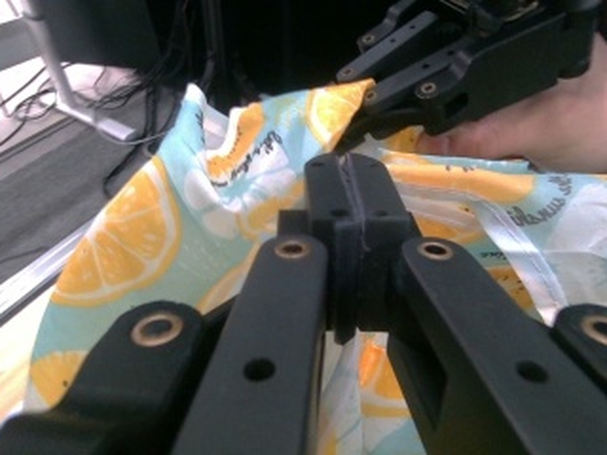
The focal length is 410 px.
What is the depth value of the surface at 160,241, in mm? approx. 127 mm
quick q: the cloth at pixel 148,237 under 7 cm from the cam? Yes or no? no
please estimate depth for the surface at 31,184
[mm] approx. 1446 mm
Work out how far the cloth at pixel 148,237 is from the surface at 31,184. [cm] approx. 160.6 cm
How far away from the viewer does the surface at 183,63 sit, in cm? approx. 179.4 cm
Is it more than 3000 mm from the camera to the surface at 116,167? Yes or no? no
